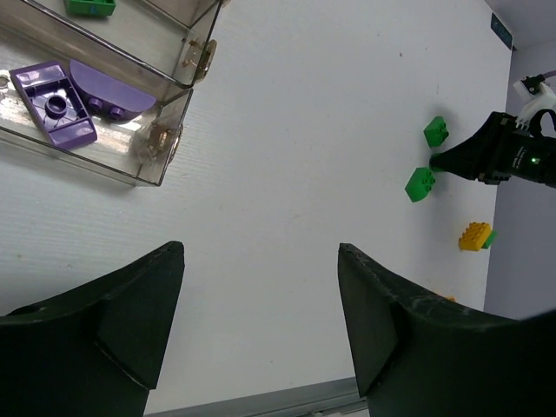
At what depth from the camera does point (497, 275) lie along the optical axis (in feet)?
2.442

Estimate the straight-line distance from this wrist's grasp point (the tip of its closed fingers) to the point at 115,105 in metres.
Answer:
0.185

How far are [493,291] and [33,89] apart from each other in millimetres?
871

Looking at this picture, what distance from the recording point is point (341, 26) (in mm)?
439

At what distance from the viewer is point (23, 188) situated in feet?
0.832

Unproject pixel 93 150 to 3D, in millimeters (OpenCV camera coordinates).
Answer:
(-146, -50, 278)

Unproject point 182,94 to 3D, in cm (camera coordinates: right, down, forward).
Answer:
(-6.9, -9.1, 26.3)

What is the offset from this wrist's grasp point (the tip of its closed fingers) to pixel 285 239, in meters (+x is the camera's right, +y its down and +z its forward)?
(0.022, 0.015, 0.250)

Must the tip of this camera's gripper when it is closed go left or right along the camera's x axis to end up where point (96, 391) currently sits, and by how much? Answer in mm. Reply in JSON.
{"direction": "left", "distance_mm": 35}

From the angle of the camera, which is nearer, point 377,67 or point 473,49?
point 377,67

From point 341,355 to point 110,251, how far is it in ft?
1.095

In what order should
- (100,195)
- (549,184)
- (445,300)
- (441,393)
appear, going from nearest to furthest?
(441,393), (445,300), (100,195), (549,184)

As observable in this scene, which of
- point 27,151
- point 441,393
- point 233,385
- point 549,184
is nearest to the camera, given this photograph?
point 441,393

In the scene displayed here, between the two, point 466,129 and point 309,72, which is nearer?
point 309,72

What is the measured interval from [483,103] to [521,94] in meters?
0.222

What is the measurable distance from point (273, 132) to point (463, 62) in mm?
470

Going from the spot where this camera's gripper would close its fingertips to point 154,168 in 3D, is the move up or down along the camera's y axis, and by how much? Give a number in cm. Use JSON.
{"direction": "up", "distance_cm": 5.0}

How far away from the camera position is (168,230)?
0.320 meters

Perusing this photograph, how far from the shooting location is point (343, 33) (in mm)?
441

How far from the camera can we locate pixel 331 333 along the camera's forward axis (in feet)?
1.480

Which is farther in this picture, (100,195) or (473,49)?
(473,49)

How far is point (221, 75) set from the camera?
0.344 m

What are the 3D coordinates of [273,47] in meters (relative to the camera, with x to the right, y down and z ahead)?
(0.002, -0.183, 0.378)

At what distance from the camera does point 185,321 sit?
1.092 ft

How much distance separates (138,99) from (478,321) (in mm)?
271

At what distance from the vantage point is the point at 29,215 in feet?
0.841

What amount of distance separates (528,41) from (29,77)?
968 mm
